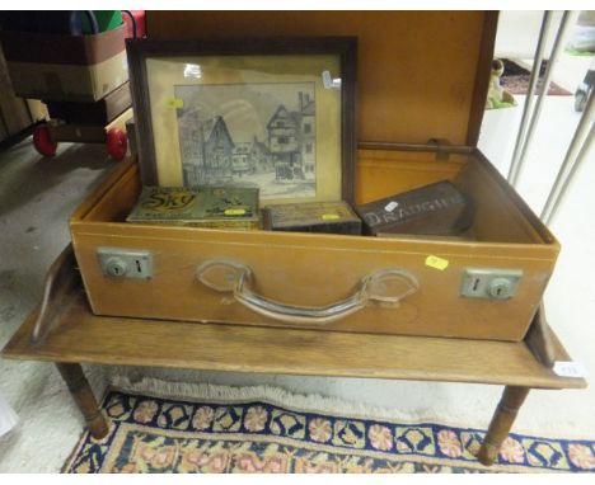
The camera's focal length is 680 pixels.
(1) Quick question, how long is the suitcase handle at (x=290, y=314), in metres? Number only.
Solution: 0.275
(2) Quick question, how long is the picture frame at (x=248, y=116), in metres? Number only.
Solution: 0.341
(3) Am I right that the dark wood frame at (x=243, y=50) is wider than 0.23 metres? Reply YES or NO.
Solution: YES
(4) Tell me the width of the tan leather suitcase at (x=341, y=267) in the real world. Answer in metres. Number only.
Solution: 0.548
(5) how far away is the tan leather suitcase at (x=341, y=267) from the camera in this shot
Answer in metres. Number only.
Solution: 0.855
